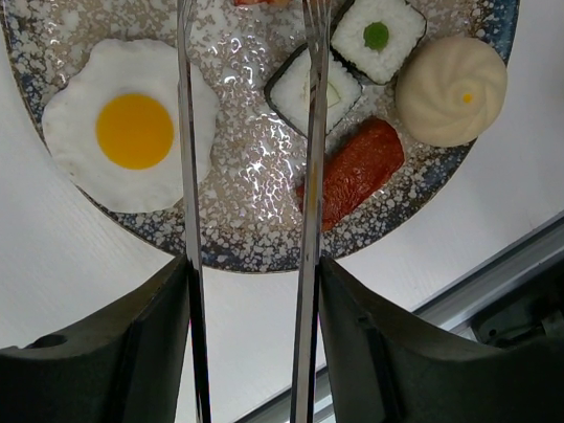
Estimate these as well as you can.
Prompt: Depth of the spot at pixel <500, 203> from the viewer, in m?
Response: 0.296 metres

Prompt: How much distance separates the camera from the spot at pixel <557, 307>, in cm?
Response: 32.5 centimetres

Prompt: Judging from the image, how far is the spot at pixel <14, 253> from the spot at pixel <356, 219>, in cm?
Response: 21.1 centimetres

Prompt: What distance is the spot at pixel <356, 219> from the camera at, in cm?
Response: 26.3 centimetres

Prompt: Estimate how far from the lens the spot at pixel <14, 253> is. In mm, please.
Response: 237 millimetres

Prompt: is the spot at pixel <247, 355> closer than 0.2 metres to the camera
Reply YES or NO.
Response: NO

